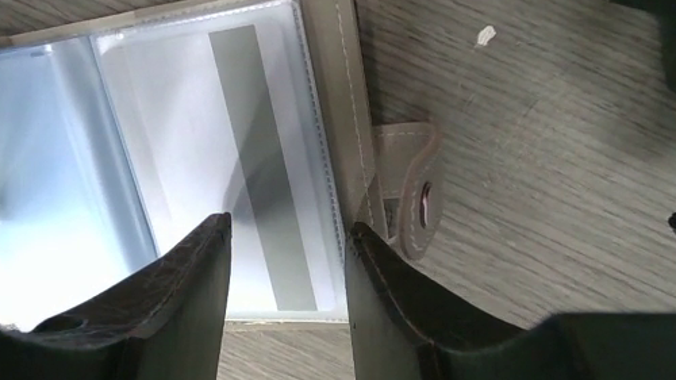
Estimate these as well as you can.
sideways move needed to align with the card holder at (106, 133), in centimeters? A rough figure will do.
5 cm left

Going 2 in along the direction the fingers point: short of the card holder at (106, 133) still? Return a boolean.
false

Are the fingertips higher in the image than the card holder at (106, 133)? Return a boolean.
false

